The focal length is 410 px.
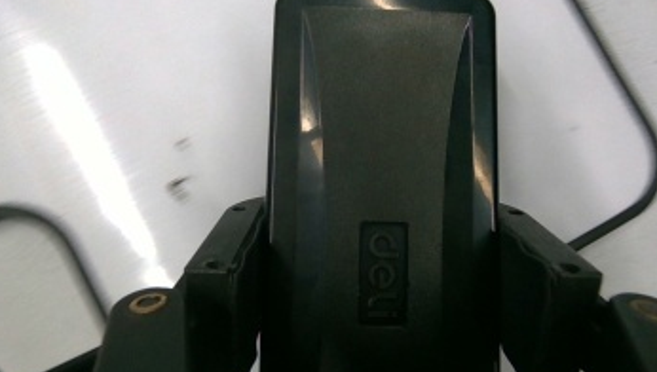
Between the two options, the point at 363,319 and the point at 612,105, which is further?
the point at 612,105

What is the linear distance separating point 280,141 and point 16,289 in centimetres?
9.0

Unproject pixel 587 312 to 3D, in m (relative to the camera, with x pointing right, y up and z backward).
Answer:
(0.039, -0.019, -0.061)

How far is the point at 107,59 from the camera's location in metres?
0.117

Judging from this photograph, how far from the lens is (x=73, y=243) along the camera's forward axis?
0.110m

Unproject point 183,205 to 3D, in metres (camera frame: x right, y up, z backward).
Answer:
(-0.040, -0.006, -0.113)

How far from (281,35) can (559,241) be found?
6.4 centimetres

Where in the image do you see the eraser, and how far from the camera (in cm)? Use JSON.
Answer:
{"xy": [380, 141], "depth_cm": 7.6}

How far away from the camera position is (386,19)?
0.081 meters

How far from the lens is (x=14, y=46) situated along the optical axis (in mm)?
117

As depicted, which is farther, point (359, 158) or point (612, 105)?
point (612, 105)

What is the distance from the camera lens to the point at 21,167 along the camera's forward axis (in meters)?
0.112

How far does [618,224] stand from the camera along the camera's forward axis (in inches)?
4.69

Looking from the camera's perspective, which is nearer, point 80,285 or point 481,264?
point 481,264

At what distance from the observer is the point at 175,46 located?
0.390 feet

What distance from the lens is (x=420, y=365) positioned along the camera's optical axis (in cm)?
7.1

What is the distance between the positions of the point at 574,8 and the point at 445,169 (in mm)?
90

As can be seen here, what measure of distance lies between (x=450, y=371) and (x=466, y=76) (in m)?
0.054
